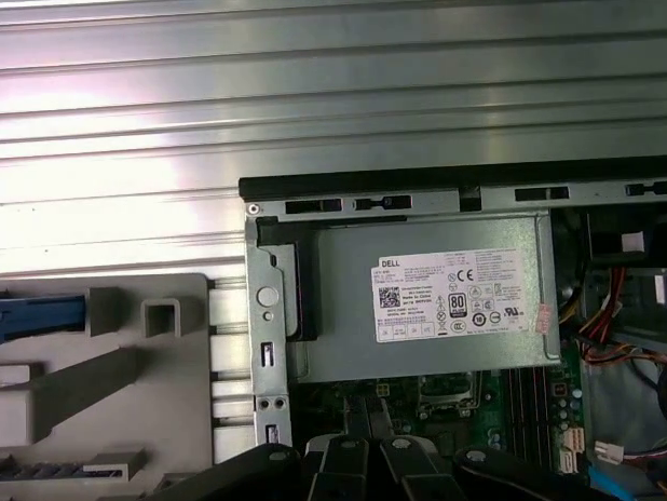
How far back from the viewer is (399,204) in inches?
8.15

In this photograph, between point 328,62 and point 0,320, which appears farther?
point 328,62

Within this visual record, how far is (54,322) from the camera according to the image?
0.29m

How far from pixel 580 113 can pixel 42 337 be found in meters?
0.51

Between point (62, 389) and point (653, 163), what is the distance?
0.35 m

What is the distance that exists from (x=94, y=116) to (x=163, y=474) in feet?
1.04

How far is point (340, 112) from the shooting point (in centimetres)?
38.0

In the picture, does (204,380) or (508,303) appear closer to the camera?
(508,303)

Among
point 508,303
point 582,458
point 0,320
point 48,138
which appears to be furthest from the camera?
point 48,138

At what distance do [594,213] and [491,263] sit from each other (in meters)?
0.06

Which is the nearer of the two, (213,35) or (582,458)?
(582,458)

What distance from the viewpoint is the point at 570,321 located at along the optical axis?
13.35 inches

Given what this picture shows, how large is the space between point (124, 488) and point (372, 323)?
0.951ft

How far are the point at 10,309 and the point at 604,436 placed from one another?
0.46 meters

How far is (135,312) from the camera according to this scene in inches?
14.32

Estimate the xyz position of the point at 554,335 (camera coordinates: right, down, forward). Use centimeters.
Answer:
(11.2, 4.3, 21.5)

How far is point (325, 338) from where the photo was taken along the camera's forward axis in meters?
0.21

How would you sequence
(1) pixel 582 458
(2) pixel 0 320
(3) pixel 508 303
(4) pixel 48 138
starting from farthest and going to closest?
1. (4) pixel 48 138
2. (1) pixel 582 458
3. (2) pixel 0 320
4. (3) pixel 508 303

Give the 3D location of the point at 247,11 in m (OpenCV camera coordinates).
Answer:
(-0.077, -0.215, 0.383)

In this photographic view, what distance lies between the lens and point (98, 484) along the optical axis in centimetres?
35.2

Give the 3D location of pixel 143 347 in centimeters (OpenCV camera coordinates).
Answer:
(-16.3, 8.3, 36.3)

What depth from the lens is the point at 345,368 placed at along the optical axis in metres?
0.21

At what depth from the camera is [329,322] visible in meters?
0.21
